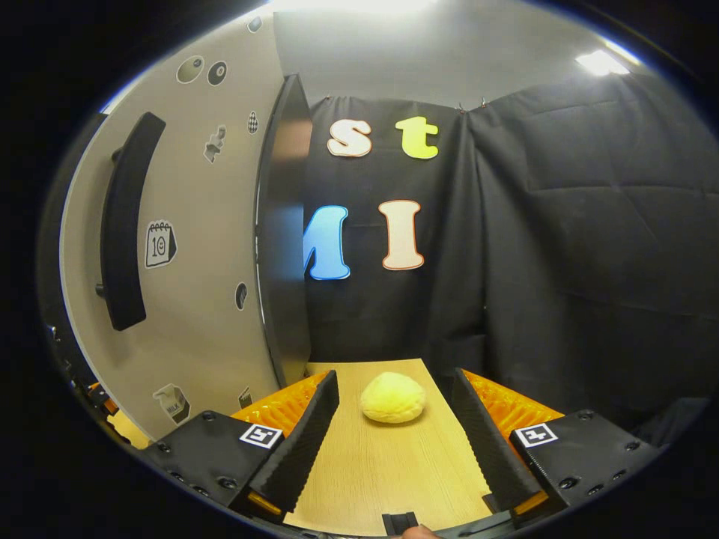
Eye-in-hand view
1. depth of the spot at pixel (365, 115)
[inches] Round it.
roughly 33 inches
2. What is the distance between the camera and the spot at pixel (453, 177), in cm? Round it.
roughly 81 centimeters
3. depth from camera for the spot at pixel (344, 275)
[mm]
roughly 816 millimeters
